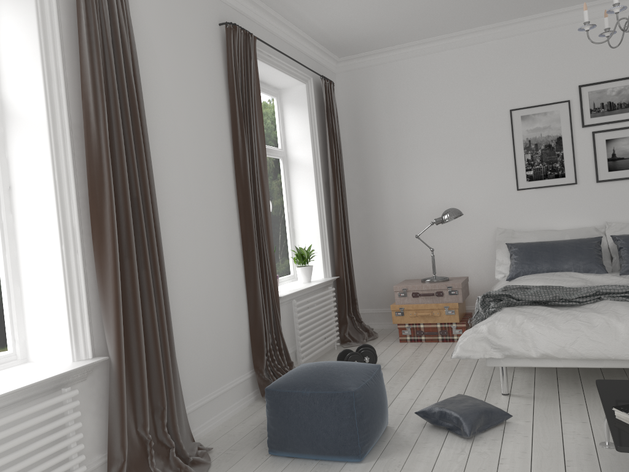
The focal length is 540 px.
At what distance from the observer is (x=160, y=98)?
10.5 feet

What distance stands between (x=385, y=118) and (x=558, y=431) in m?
3.89

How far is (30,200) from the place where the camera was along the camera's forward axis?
2561mm

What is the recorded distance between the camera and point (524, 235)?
17.1 ft

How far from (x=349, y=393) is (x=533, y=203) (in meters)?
3.54

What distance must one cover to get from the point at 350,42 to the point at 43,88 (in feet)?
12.0

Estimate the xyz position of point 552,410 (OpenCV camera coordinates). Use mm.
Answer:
(1385, 1013, 3170)

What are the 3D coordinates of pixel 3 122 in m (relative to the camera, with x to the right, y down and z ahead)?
(-1.48, -0.54, 2.60)

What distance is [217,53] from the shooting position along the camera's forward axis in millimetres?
3837

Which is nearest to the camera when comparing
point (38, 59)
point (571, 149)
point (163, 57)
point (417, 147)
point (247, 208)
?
point (38, 59)

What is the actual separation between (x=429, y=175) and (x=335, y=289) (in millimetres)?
1582

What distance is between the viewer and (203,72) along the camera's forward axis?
12.0 feet

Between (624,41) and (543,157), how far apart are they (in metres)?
1.24

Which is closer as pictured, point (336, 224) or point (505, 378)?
point (505, 378)

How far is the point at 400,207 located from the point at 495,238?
1.03 metres

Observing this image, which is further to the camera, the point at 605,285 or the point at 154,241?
the point at 605,285

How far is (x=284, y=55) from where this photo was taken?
4888 mm

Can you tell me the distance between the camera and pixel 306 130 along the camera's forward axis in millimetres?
5419

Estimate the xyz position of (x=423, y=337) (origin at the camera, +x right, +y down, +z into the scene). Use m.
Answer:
(1.04, 0.97, 5.19)

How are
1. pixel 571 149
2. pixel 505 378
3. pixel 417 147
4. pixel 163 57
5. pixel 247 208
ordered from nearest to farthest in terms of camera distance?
pixel 163 57 → pixel 505 378 → pixel 247 208 → pixel 571 149 → pixel 417 147

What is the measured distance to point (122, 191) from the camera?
2.65m

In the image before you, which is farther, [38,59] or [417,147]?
[417,147]

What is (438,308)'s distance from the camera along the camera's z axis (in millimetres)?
5114
